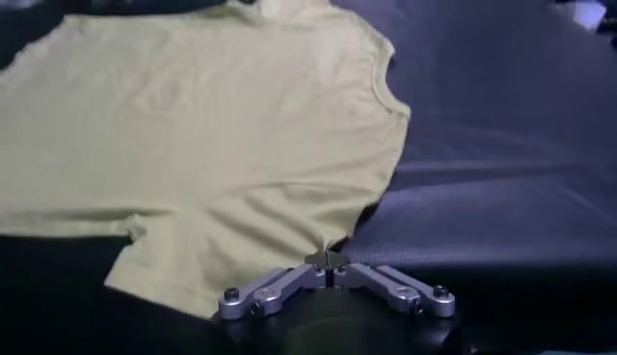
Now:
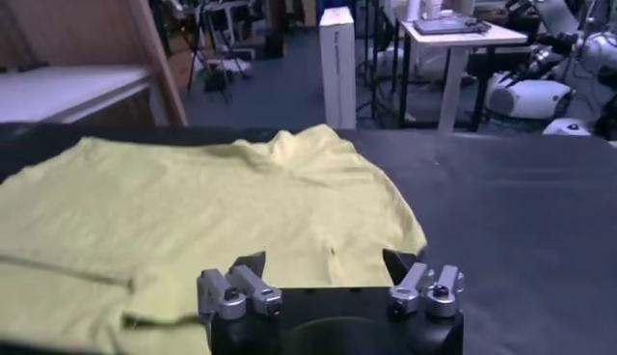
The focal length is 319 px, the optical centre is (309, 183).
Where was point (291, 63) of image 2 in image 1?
out of view
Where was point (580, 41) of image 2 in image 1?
out of view
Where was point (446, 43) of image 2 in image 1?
out of view
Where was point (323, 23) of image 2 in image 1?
out of view
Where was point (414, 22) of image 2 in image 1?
out of view
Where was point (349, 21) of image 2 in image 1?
out of view
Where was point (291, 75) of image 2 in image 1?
out of view
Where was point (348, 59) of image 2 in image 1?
out of view
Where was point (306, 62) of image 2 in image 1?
out of view
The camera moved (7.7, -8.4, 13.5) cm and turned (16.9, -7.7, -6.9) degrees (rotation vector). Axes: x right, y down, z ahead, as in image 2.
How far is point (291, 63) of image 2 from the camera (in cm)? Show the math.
Same point in image 1: out of view, so can't triangulate
Depth ≈ 448.5 cm
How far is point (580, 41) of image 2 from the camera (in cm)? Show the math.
Same point in image 1: out of view, so can't triangulate
Depth ≈ 113.9 cm
